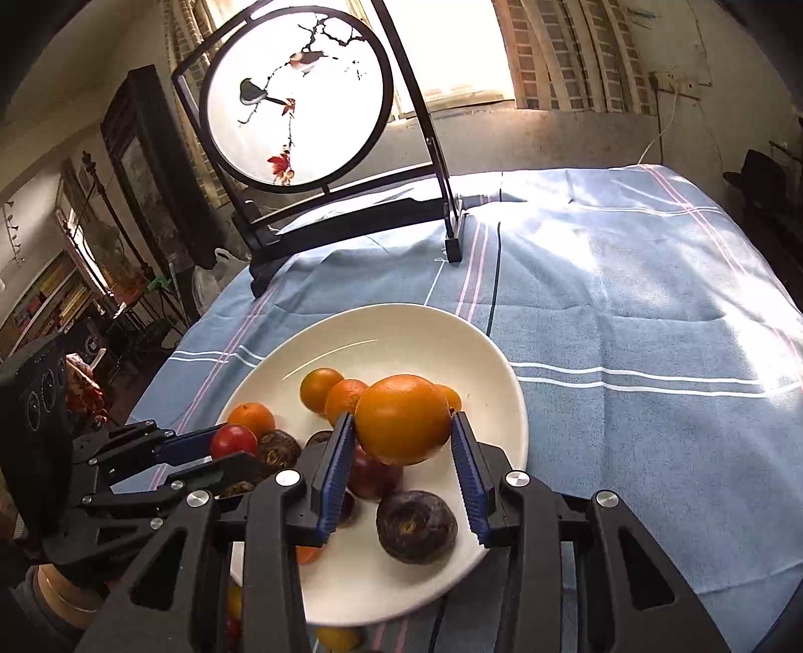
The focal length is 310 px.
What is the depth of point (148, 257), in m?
1.478
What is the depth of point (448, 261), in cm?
37.7
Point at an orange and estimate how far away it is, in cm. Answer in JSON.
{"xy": [403, 420], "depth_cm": 10.8}
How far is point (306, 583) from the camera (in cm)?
14.7
